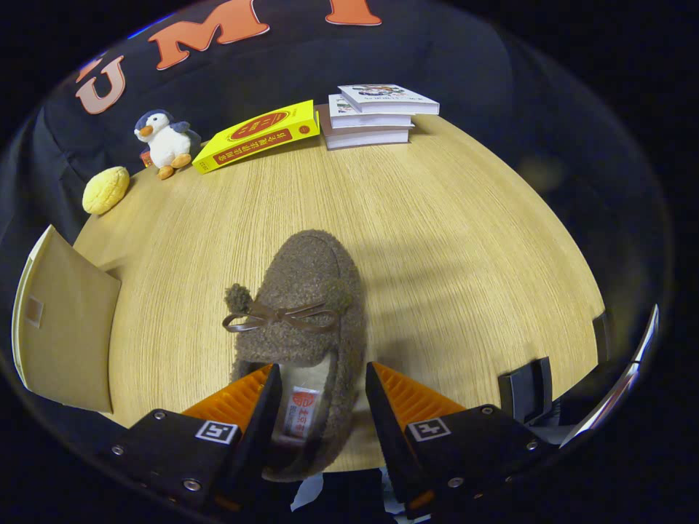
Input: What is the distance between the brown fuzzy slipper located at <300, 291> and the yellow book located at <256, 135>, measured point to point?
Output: 36.4 cm.
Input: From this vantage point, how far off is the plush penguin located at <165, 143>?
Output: 37.2 cm.
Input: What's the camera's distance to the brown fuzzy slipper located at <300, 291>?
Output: 15.6 cm.
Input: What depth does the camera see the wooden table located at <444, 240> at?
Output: 25.5 cm.
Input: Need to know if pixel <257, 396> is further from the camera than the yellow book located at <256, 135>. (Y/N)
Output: N.
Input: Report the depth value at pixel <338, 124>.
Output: 35.0 cm.
